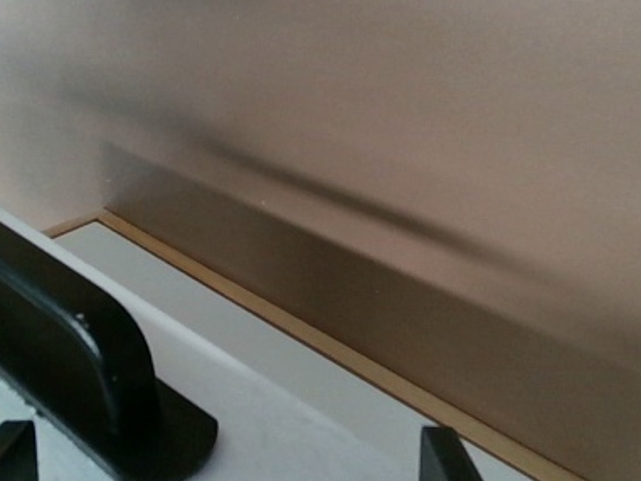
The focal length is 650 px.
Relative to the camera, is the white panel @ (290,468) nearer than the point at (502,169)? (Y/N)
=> Y
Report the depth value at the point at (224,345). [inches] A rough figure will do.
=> 13
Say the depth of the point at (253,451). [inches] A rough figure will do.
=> 7
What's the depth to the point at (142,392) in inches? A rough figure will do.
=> 6
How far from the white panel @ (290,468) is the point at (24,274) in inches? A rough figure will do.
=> 3
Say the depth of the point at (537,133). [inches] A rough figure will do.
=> 9
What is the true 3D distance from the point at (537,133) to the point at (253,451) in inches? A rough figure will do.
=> 6
